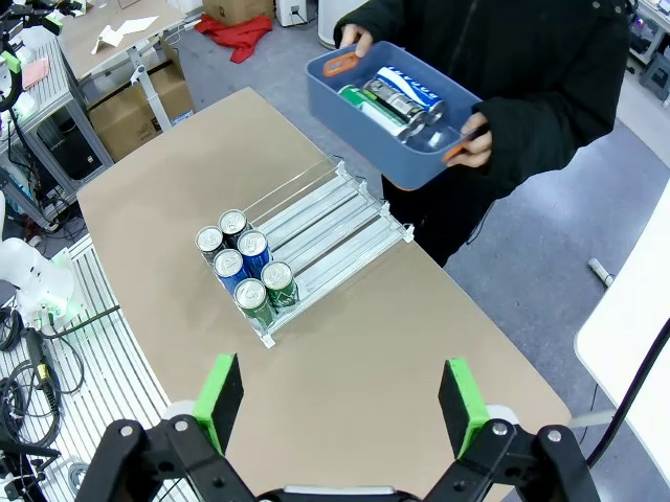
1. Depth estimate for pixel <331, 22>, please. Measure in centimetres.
I'd say 223.4 cm.
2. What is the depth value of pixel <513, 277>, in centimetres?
About 173.3 cm.
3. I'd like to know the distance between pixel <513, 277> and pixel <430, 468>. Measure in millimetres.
~1379 mm
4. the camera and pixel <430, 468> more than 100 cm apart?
No.
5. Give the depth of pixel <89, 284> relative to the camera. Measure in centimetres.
I'd estimate 89.9 cm.
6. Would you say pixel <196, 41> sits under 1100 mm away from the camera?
No.
